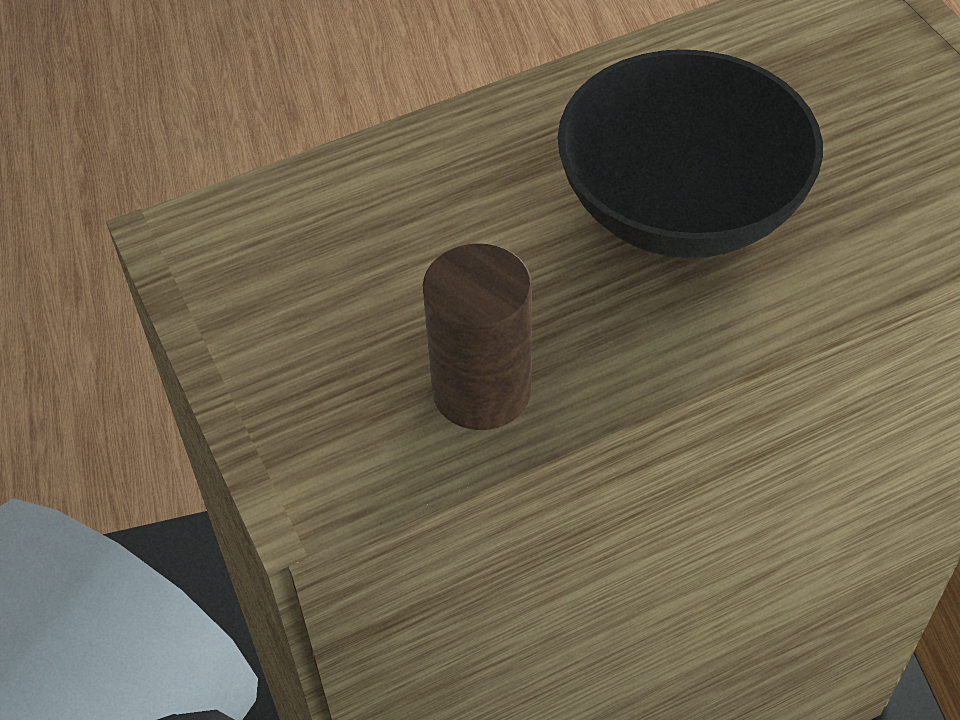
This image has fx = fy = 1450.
Comparing the bowl at (689, 151) with the cylinder at (479, 335), the object at greater depth is the bowl.
Subtracting the depth of the spot at (78, 487) from that of the spot at (29, 213) gives 294 mm.
Measured from the camera, the spot at (836, 670) sits behind the spot at (380, 443) by 368 mm.
From the viewpoint of this photo, the spot at (924, 643) is 1498 mm away.
The actual distance between the bowl at (689, 151) and the spot at (924, 643) is close to 1015 mm.
Of the spot at (933, 455) and the spot at (805, 700), the shallower in depth is the spot at (933, 455).
Going straight from the cylinder at (479, 335) to the spot at (805, 700) covers 532 mm.
The distance of the spot at (380, 443) from the spot at (836, 670) is about 481 mm.
